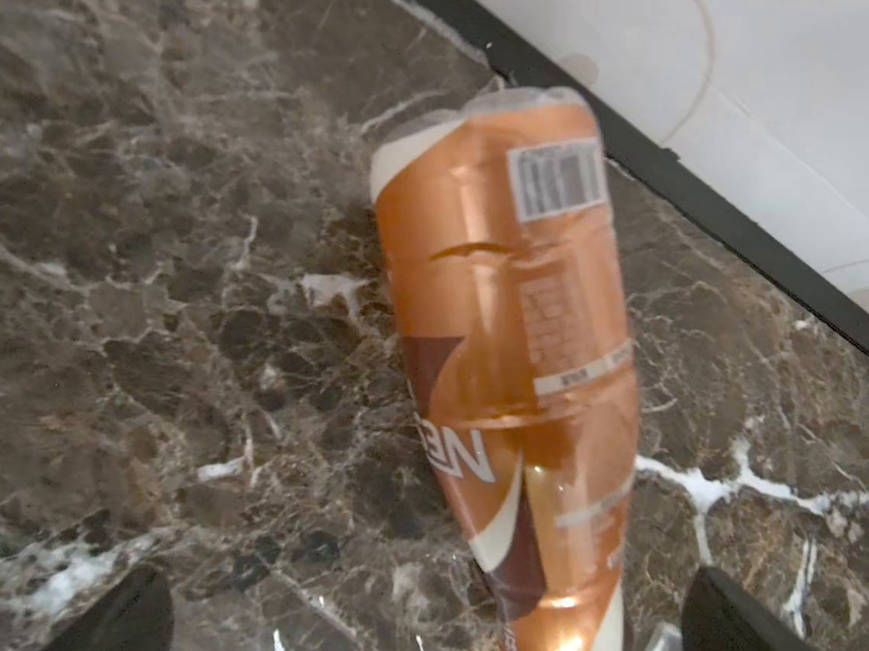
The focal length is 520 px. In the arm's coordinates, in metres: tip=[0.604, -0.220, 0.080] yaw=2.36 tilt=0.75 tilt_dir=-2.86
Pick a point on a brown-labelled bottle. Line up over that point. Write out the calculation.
Brown-labelled bottle: at (514, 357)
Going straight down, the gripper lands at: (332, 533)
Gap right in the picture ≈ 0.022 m
Gap up in the picture ≈ 0.043 m
Picture right, in the arm's axes = (cos(yaw), sin(yaw)) = (cos(2.36), sin(2.36)) = (-0.710, 0.704)
Picture up, in the arm's axes = (-sin(yaw), cos(yaw)) = (-0.704, -0.710)
Move = gap right × picture right + gap up × picture up = 0.022 × (-0.710, 0.704) + 0.043 × (-0.704, -0.710) = (-0.046, -0.015) m
New position = tip + move = (0.604, -0.220) + (-0.046, -0.015) = (0.558, -0.235) m
Distance to move = √((-0.046)² + (-0.015)²) = 0.048 m
Lined up already (within 0.02 m)? 0.048 ≥ 0.02, so no
